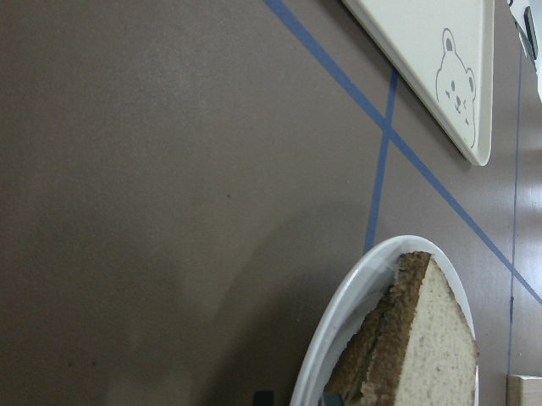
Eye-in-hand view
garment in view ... no
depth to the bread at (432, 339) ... 19.7 centimeters
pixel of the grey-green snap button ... grey-green snap button not visible
